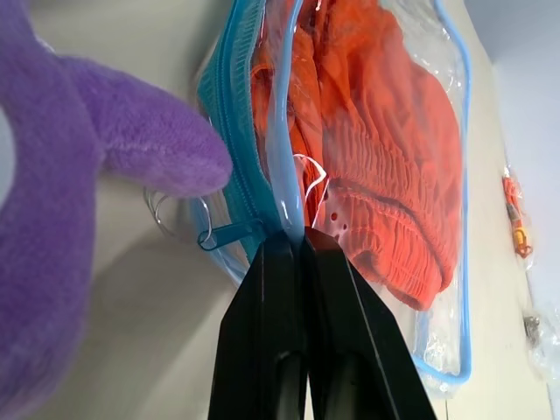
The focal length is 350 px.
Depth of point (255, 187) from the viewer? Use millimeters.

99 millimeters

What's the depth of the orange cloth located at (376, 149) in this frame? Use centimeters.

14.6 centimeters

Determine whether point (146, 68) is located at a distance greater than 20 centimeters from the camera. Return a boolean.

False

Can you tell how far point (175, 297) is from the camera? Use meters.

0.116 meters

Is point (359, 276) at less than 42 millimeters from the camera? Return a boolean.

False

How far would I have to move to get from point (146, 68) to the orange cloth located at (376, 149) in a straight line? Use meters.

0.096 meters

